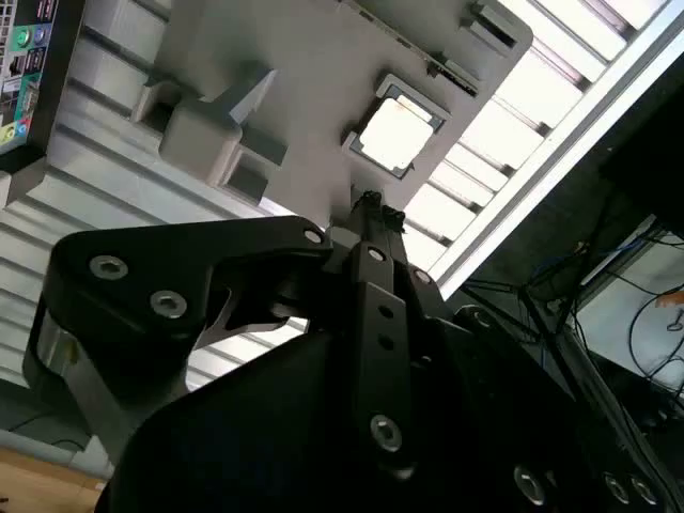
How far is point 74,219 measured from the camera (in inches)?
14.79

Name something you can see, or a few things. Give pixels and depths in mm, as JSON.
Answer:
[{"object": "cpu", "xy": [399, 133], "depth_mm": 308}]

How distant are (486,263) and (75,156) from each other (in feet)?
4.157

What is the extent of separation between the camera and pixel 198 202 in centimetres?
36.6

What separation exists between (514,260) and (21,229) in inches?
52.17

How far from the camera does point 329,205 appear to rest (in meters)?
0.357

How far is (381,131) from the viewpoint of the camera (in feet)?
1.012

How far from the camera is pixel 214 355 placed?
18.23 inches

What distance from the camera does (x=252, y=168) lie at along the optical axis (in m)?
0.339

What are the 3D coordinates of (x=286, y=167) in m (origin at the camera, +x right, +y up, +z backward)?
(-0.042, 0.070, -0.340)

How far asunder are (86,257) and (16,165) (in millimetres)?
301

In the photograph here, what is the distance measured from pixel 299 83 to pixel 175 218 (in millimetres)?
163

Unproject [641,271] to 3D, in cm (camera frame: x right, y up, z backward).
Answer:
(88.6, -5.1, -123.3)

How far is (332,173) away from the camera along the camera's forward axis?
1.122ft

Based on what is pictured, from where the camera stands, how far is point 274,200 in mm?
356

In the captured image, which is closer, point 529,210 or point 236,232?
point 236,232

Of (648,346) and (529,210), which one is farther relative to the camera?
(648,346)

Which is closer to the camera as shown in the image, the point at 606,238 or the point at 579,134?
the point at 579,134
